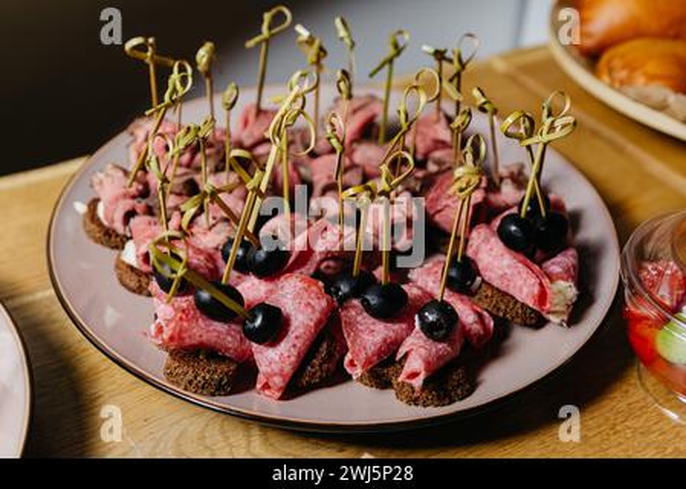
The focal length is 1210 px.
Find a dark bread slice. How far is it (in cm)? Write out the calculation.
Pixel: (437, 388)
Endpoints: (396, 396), (471, 379)
Apparent size = sqrt((471 - 396)**2 + (396 - 379)**2) = 77 px
True size ~ 3.4 cm
Distance from the camera = focal length * true size / apparent size = 1210 * 3.4 / 77 = 53.4 cm
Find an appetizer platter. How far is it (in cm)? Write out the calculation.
Pixel: (336, 240)
Endpoints: (52, 231), (616, 254)
Apparent size = sqrt((616 - 52)**2 + (254 - 231)**2) = 564 px
True size ~ 27.1 cm
Distance from the camera = focal length * true size / apparent size = 1210 * 27.1 / 564 = 58.1 cm
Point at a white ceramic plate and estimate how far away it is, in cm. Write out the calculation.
Pixel: (341, 401)
Endpoints: (61, 300), (602, 318)
Apparent size = sqrt((602 - 61)**2 + (318 - 300)**2) = 541 px
True size ~ 25.5 cm
Distance from the camera = focal length * true size / apparent size = 1210 * 25.5 / 541 = 57.0 cm
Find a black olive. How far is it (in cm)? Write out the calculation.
Pixel: (349, 286)
Endpoints: (329, 294), (375, 277)
Apparent size = sqrt((375 - 329)**2 + (294 - 277)**2) = 49 px
True size ~ 2.3 cm
Distance from the camera = focal length * true size / apparent size = 1210 * 2.3 / 49 = 56.8 cm
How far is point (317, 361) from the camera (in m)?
0.54
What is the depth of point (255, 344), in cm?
54.3
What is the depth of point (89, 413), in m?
0.55
